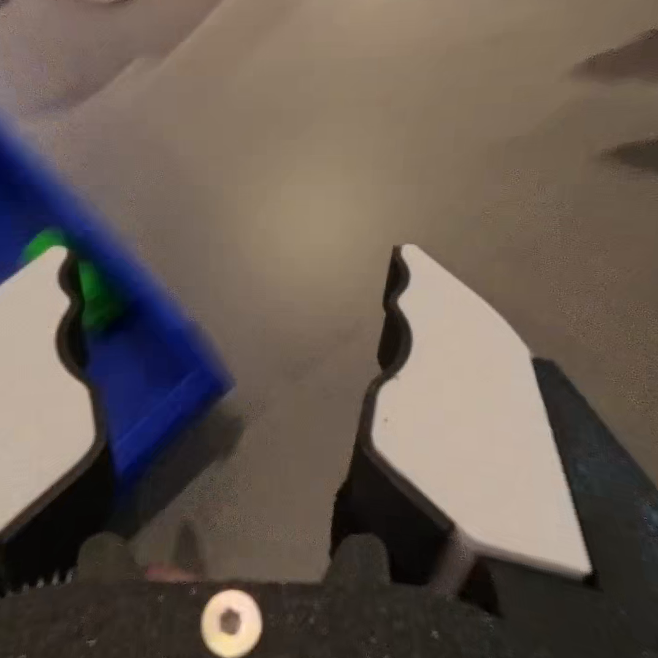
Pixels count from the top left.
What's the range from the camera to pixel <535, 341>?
30.2cm.
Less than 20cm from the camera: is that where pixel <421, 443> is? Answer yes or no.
Yes.
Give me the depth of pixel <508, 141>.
33.2cm.
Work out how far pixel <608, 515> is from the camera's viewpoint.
7.4cm.
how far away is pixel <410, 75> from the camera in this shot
34.3cm.
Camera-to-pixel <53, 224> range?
30.6cm.
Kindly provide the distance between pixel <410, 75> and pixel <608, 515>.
33.8cm.
